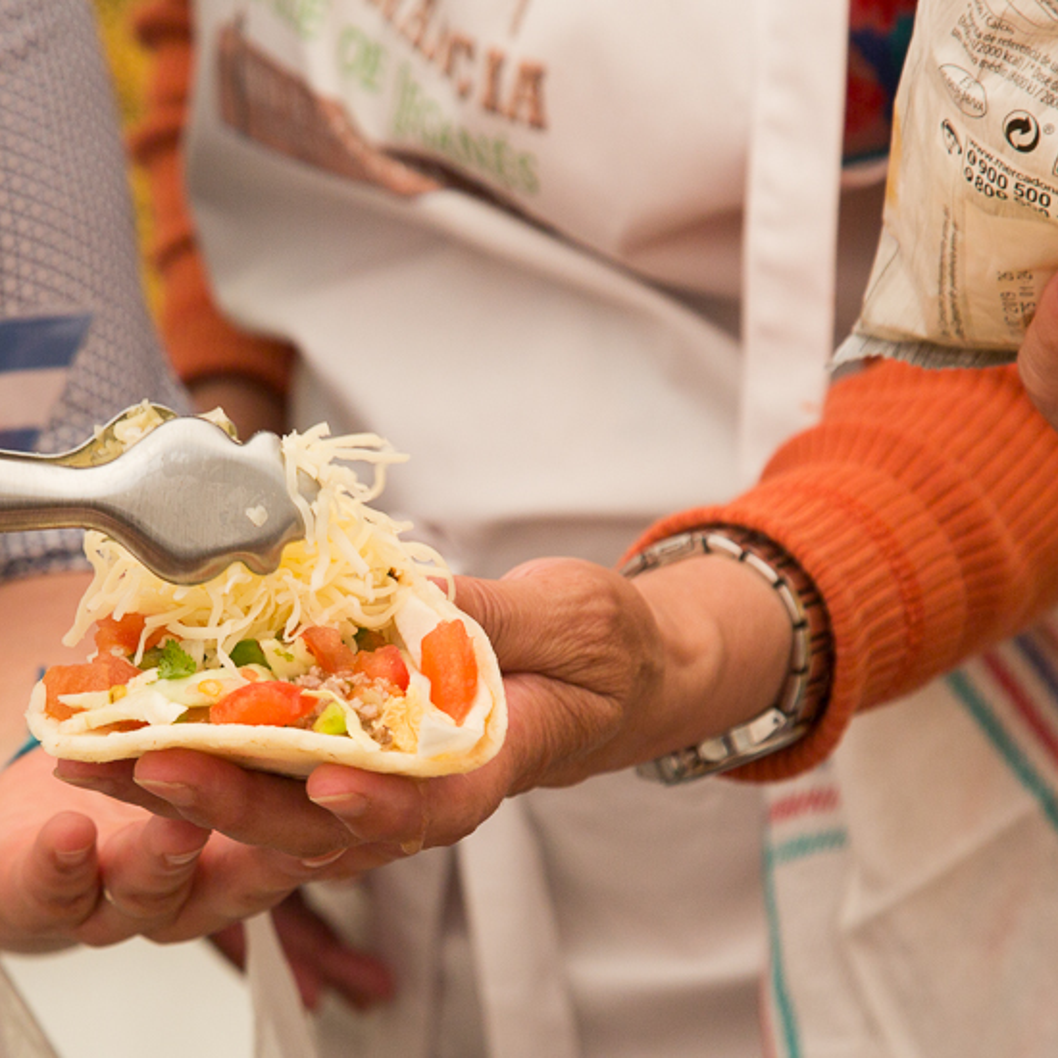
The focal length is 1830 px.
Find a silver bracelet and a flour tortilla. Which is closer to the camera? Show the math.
Silver bracelet: pixel (797, 668), depth ≈ 53.2 cm
Flour tortilla: pixel (306, 743), depth ≈ 40.2 cm
Comparison: 40.2 < 53.2
Closer to the camera: flour tortilla
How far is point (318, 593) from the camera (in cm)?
44.7
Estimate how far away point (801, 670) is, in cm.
53.1
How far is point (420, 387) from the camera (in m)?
0.697
